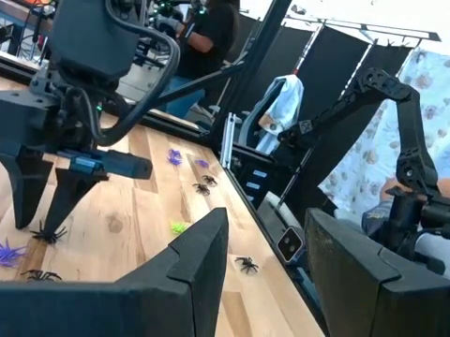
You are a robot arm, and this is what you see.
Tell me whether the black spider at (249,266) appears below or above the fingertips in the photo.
In the photo, the black spider at (249,266) is below the fingertips.
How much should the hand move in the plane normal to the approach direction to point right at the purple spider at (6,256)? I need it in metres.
The sideways and vertical offset from the gripper's axis to the purple spider at (6,256) is 0.222 metres to the left and 0.108 metres down.
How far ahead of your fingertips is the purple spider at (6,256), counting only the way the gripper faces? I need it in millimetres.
130 millimetres in the pointing direction.
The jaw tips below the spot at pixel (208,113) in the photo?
Yes.
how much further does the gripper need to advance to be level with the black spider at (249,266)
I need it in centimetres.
26.4 centimetres.
